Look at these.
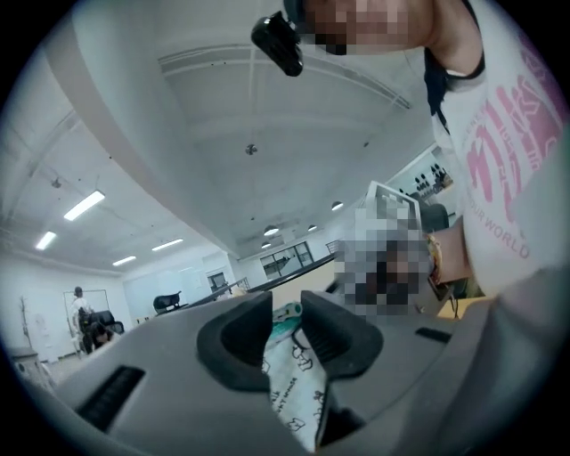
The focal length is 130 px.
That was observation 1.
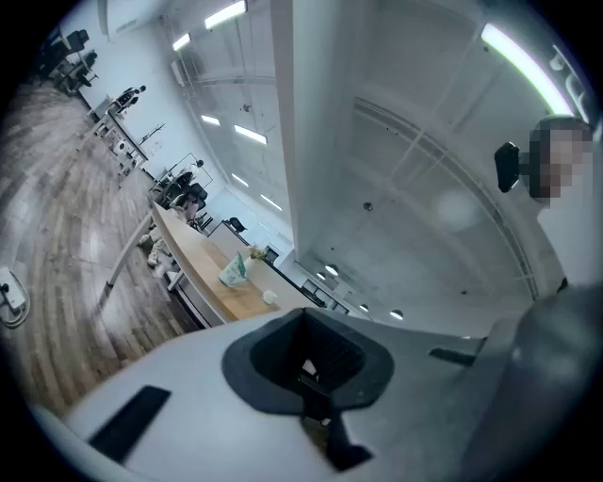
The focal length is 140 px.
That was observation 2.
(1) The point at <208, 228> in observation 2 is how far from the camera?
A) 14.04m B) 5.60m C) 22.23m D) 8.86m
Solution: B)
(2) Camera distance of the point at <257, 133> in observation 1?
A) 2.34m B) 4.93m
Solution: A)
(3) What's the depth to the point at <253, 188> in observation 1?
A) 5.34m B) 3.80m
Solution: B)
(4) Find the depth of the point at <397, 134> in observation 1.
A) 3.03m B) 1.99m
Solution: A)
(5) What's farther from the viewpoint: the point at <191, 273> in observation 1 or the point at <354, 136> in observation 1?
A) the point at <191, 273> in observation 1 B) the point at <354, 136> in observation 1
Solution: A)
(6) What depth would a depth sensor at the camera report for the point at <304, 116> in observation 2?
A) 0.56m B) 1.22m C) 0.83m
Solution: B)
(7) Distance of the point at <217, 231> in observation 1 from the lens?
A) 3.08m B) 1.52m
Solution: A)
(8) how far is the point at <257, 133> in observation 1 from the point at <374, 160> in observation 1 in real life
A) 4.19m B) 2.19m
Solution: A)
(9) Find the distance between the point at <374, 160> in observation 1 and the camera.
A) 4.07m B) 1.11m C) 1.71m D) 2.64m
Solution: A)
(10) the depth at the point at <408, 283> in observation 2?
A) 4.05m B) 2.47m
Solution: A)
